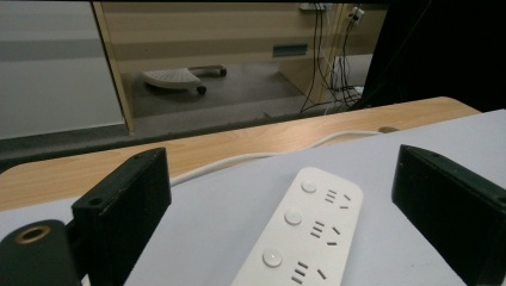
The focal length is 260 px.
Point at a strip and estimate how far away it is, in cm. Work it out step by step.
Location: (301, 232)
Edges: (270, 220), (345, 265)
Size in pixels = √((345 − 270)² + (265 − 220)²) = 87 px
True size ≈ 6.6 cm
Distance = focal length × true size / size in pixels = 260 × 6.6 / 87 = 19.7 cm
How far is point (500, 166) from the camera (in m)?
0.353
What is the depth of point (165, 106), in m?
1.643
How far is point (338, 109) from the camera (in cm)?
173.3
